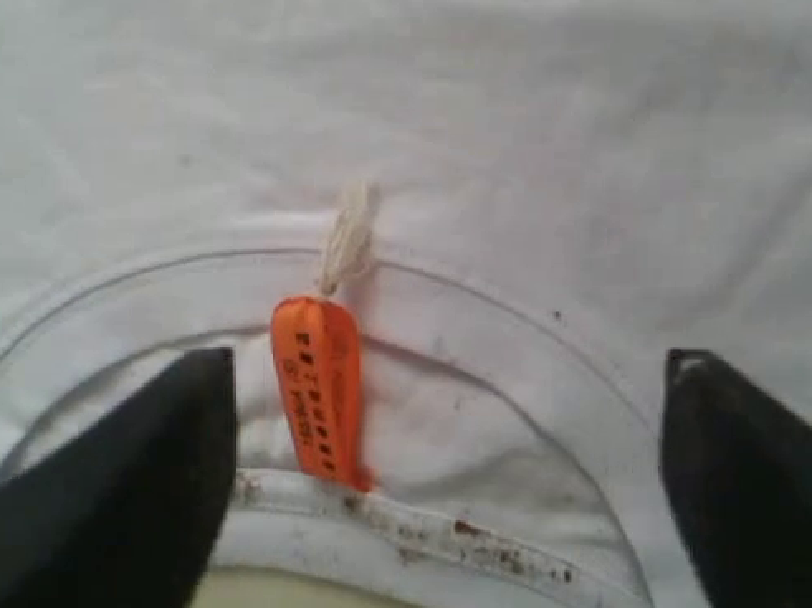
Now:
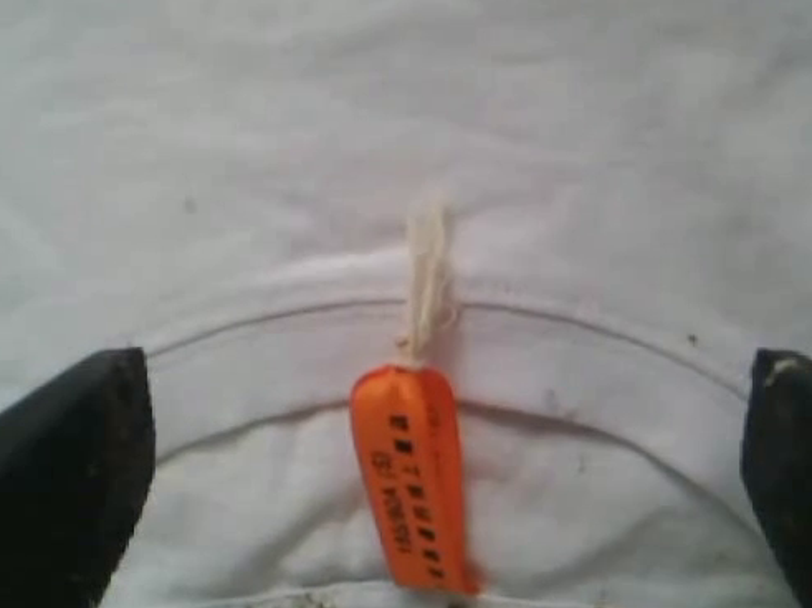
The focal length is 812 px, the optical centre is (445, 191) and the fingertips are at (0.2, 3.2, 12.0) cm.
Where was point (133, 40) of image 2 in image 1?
[155, 28]
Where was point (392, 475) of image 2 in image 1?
[298, 380]
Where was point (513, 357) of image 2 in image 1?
[413, 309]
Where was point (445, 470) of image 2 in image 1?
[346, 387]
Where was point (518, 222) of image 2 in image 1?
[429, 204]
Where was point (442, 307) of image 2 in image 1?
[355, 261]
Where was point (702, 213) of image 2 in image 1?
[573, 216]
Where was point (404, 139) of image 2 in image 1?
[346, 128]
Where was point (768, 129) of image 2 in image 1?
[631, 156]
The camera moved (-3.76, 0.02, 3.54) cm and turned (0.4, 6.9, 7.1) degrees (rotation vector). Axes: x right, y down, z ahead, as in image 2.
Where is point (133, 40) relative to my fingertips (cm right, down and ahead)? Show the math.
Match in image 1: (155, 28)
Lens distortion: small
Corrected for the turn = (155, 28) rotated by (-0.4, -6.9, -7.1) degrees = (21, 71)
Shift in x = 21 − 133 = -112 px
Pixels from centre = 21 − 445 = -424 px
Depth = (focal length × move right − pixels from centre × move ahead) ÷ shift = (812 × (-3.76) − (-424) × 3.54) ÷ (-112) = (-3053.12 − (-1500.96)) ÷ (-112) = -1552.16 ÷ (-112) = 13.9 cm
Right of the camera = (x − centre x) × depth ÷ focal length = (133 − 445) × 13.9 ÷ 812 = -5.3 cm
Down from the camera = (y − centre y) × depth ÷ focal length = (40 − 191) × 13.9 ÷ 812 = -2.6 cm
Offset = (right, down, depth) − fingertips = (-5.3, -2.6, 13.9) − (0.2, 3.2, 12.0) = (-5.5, -5.8, 1.9) cm
Between the fingers? no
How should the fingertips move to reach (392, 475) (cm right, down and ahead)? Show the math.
Match in image 1: (298, 380)
Lens distortion: small
Corrected for the turn = (298, 380) rotated by (-0.4, -6.9, -7.1) degrees = (220, 415)
Shift in x = 220 − 392 = -172 px
Pixels from centre = 220 − 445 = -225 px
Depth = (focal length × move right − pixels from centre × move ahead) ÷ shift = (812 × (-3.76) − (-225) × 3.54) ÷ (-172) = (-3053.12 − (-796.5)) ÷ (-172) = -2256.62 ÷ (-172) = 13.1 cm
Right of the camera = (x − centre x) × depth ÷ focal length = (392 − 445) × 13.1 ÷ 812 = -0.9 cm
Down from the camera = (y − centre y) × depth ÷ focal length = (475 − 191) × 13.1 ÷ 812 = 4.6 cm
Offset = (right, down, depth) − fingertips = (-0.9, 4.6, 13.1) − (0.2, 3.2, 12.0) = (-1.1, 1.4, 1.1) cm
Between the fingers? maybe
